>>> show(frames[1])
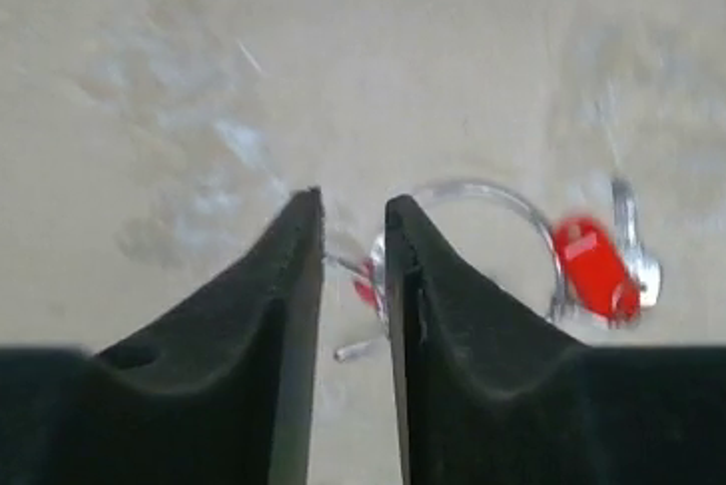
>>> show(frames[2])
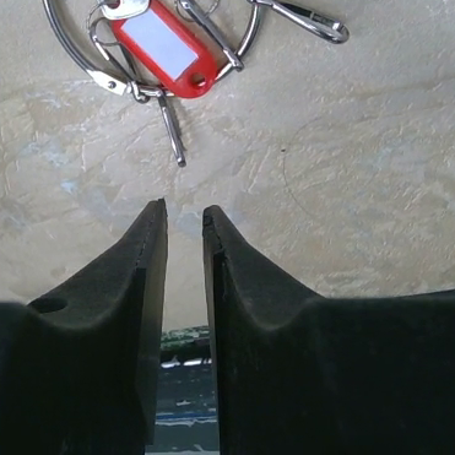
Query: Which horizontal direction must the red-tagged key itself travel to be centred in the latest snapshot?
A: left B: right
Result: B: right
